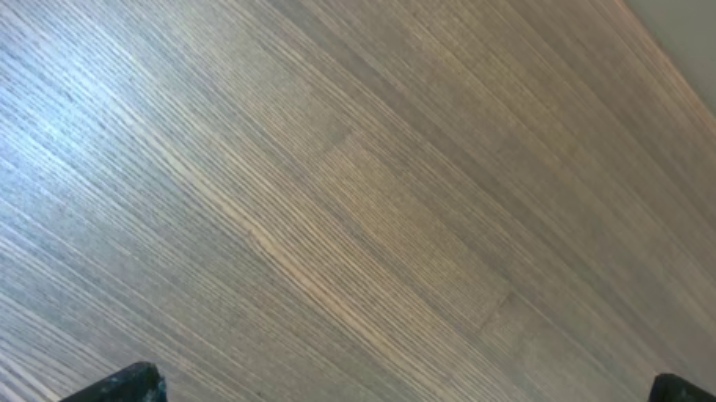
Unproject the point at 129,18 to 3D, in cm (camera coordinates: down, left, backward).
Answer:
(-10.8, 13.4, -31.9)

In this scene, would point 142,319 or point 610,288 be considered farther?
point 610,288

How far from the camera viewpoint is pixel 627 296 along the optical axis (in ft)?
1.31

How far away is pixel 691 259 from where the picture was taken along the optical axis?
16.86 inches

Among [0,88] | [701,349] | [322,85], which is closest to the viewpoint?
[0,88]

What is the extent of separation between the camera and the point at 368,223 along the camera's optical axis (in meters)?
0.34

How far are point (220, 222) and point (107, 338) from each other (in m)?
0.09

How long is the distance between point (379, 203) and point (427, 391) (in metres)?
0.13

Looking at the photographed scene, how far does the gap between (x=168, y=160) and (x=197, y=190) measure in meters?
0.02

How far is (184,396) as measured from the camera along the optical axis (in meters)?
0.30

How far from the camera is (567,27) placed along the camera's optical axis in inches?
16.62

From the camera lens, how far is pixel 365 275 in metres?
0.34

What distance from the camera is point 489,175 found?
0.38m

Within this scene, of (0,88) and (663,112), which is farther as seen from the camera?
(663,112)

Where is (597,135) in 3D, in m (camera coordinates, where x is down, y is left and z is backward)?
(-0.056, -0.203, -0.415)

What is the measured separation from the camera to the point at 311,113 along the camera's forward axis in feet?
1.13

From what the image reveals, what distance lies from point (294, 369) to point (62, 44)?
9.03 inches

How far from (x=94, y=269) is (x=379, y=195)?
6.79 inches

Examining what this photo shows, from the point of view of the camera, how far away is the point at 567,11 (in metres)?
0.42

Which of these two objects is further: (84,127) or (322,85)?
(322,85)

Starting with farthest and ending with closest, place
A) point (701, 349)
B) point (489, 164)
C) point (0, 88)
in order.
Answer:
point (701, 349) > point (489, 164) > point (0, 88)

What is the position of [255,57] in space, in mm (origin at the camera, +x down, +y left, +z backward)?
(-92, 65, -338)

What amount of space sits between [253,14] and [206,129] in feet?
0.27
